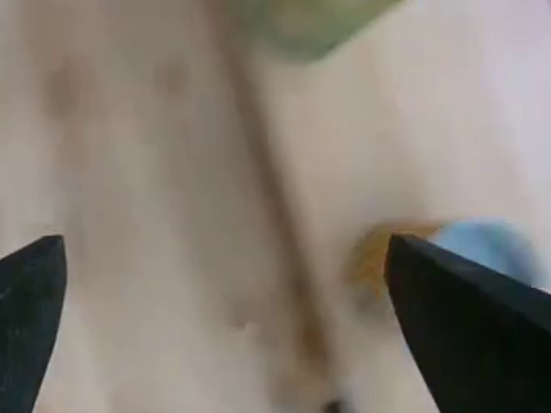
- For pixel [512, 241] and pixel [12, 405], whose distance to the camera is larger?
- pixel [512, 241]
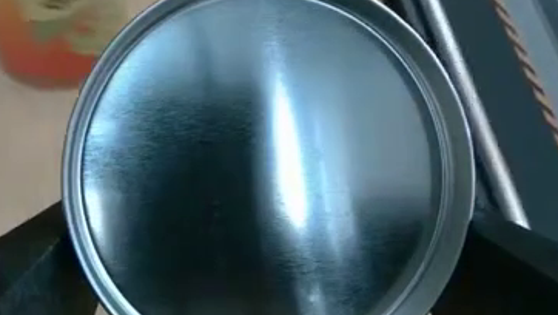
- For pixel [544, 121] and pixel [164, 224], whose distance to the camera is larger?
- pixel [544, 121]
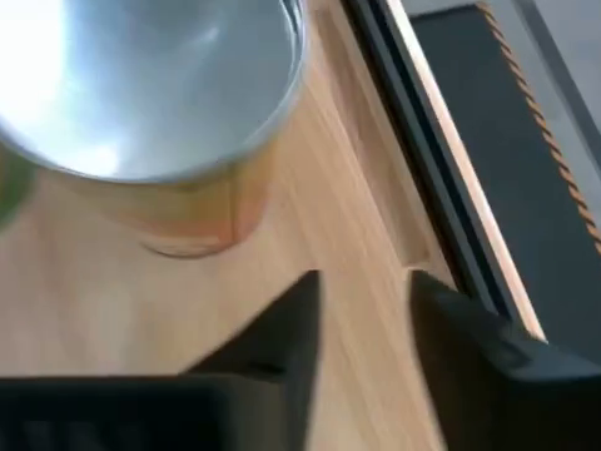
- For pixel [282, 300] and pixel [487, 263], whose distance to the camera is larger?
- pixel [487, 263]
